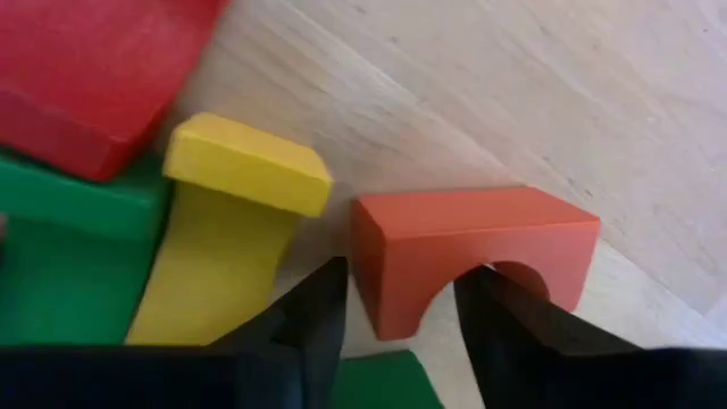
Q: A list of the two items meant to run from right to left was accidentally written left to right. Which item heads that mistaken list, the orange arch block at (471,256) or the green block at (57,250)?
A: the green block
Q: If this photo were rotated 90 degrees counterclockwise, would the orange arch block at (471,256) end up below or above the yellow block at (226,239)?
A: above
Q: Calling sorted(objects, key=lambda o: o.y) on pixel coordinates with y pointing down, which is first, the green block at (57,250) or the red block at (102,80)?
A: the red block
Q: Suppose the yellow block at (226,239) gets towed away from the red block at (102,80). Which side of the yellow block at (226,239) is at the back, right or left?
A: left
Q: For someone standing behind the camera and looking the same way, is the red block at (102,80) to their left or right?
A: left
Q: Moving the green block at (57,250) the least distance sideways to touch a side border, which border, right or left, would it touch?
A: left
